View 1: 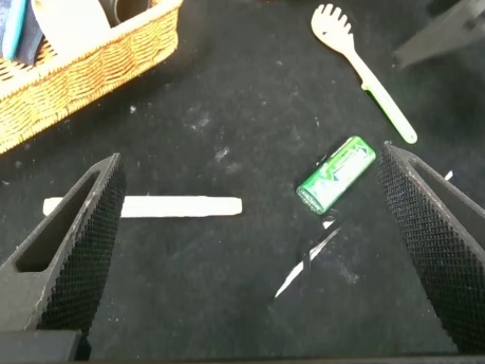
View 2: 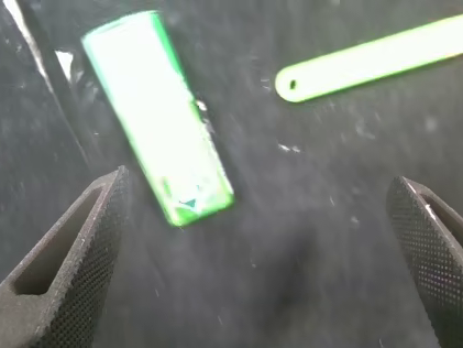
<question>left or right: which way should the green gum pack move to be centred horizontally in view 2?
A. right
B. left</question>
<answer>A</answer>
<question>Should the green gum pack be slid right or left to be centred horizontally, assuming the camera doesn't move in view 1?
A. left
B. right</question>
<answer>A</answer>
